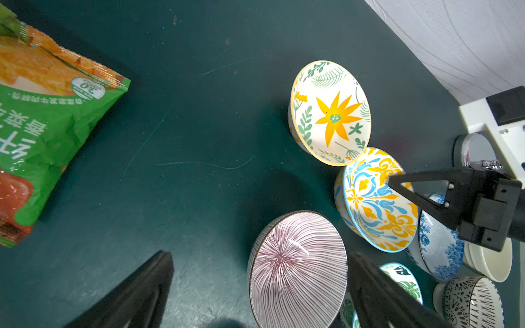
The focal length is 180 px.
(1) For the fingertips to meet the snack packet seen at 59,90, what sideways, vertical and forward/back shift is required?
(A) 15 cm to the right, 7 cm down and 8 cm forward (B) 15 cm to the right, 7 cm up and 8 cm forward (C) 15 cm to the left, 7 cm up and 8 cm forward (D) 15 cm to the left, 7 cm down and 8 cm forward
Solution: (C) 15 cm to the left, 7 cm up and 8 cm forward
